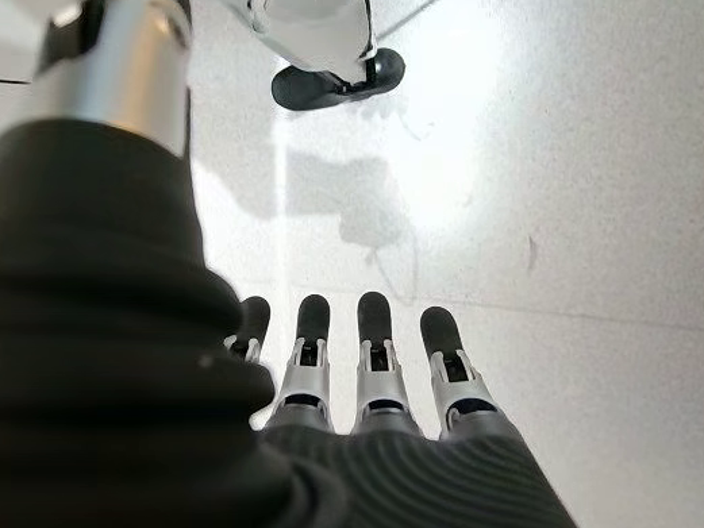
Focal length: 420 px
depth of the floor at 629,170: 57 cm
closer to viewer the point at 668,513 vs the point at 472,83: the point at 472,83
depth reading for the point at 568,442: 70 cm
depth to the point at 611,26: 52 cm
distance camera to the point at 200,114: 61 cm
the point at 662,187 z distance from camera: 57 cm
